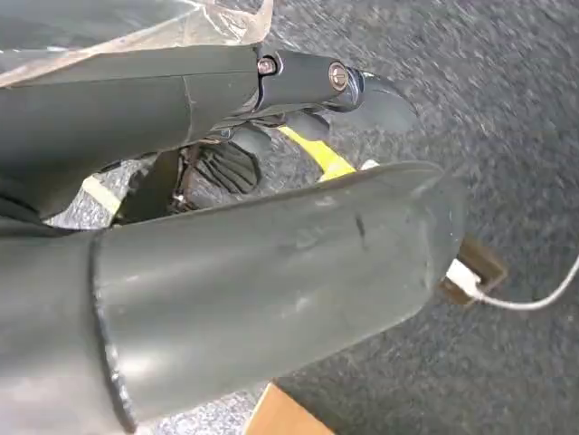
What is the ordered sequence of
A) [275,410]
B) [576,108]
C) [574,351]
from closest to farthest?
[576,108], [574,351], [275,410]

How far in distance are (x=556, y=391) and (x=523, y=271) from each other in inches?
10.69

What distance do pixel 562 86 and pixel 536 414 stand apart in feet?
2.068

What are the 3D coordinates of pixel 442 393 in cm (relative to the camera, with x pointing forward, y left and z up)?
(79.9, -32.6, -37.5)

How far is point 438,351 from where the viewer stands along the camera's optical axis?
0.764m

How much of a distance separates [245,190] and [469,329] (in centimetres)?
51.2

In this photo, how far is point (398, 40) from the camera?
0.594 metres

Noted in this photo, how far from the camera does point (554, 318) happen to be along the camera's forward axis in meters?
0.656

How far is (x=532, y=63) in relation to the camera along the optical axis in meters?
0.539

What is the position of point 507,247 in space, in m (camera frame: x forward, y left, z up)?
(0.643, -0.377, -0.052)

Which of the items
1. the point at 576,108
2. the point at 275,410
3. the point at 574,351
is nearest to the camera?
the point at 576,108

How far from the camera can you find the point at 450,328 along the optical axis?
0.736 metres

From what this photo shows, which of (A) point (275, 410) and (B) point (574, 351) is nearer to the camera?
(B) point (574, 351)

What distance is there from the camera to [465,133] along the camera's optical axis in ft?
1.985

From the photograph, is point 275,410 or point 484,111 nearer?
point 484,111

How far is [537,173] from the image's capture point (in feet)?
1.919

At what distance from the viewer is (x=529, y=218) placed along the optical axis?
613mm

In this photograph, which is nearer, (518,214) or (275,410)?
(518,214)

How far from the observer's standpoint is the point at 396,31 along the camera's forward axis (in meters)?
0.590

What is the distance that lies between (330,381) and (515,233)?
529 mm

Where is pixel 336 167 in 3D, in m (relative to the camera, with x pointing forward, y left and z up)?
(0.700, -0.087, 0.091)

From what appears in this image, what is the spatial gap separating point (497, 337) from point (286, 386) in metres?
0.509

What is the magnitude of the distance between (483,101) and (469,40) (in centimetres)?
9.4
